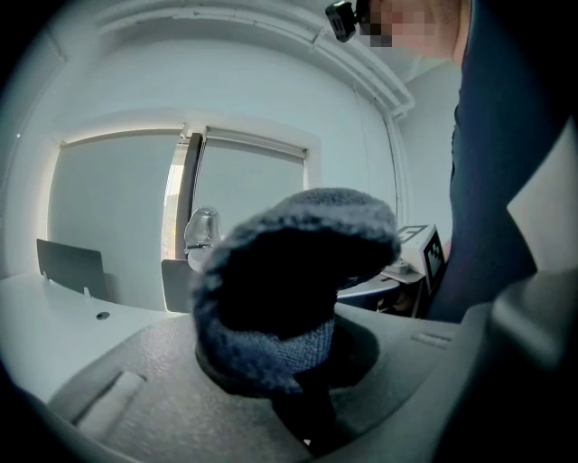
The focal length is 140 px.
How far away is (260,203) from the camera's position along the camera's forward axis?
83.2 centimetres

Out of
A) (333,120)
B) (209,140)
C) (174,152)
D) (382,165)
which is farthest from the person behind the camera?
(382,165)

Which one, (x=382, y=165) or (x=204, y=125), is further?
(x=382, y=165)

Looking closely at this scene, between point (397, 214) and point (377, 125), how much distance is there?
1044 mm

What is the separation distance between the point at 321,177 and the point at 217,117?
74.3 cm

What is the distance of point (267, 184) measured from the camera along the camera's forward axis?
2.790 feet

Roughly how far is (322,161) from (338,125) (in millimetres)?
434

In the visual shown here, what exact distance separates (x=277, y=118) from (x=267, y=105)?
115 mm

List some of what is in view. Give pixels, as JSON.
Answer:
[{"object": "cloth", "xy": [298, 262]}]

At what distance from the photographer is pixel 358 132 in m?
1.01

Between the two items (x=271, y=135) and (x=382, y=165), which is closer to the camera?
(x=271, y=135)

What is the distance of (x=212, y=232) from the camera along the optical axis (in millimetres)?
205

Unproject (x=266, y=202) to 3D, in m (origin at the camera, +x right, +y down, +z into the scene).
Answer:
(-0.137, -0.178, 0.849)

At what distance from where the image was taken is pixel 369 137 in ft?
3.53

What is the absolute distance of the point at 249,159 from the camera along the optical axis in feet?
2.63

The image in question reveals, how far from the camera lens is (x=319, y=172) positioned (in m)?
0.85

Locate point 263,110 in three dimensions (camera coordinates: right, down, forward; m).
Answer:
(-0.154, -0.736, 0.674)

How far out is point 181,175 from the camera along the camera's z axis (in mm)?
670
